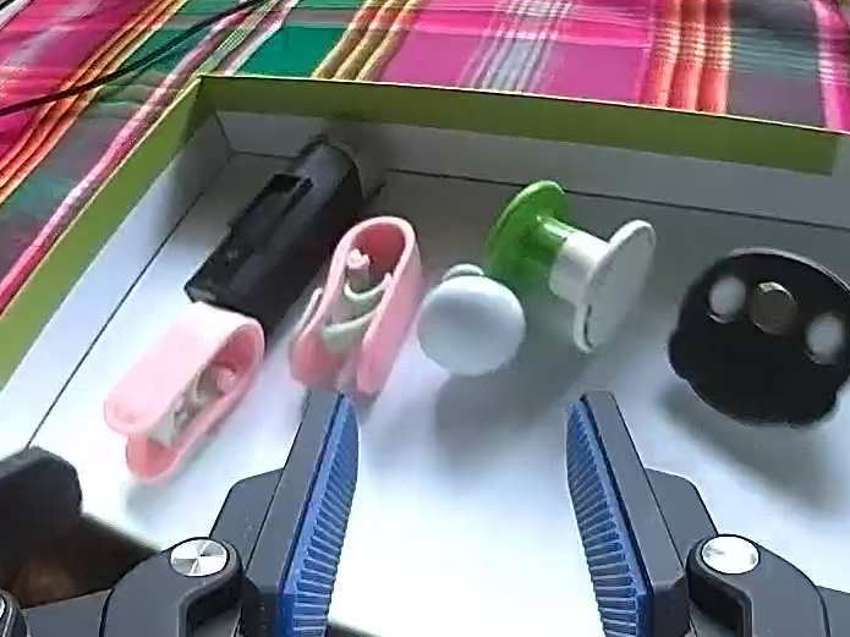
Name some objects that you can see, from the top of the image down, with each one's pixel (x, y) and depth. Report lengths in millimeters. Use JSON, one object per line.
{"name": "green and white knob", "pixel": [532, 245], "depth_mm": 180}
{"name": "white round knob", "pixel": [470, 323], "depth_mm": 174}
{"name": "pink plastic clip", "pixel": [351, 333], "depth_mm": 184}
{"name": "pink plastic clip", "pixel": [186, 382], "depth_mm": 168}

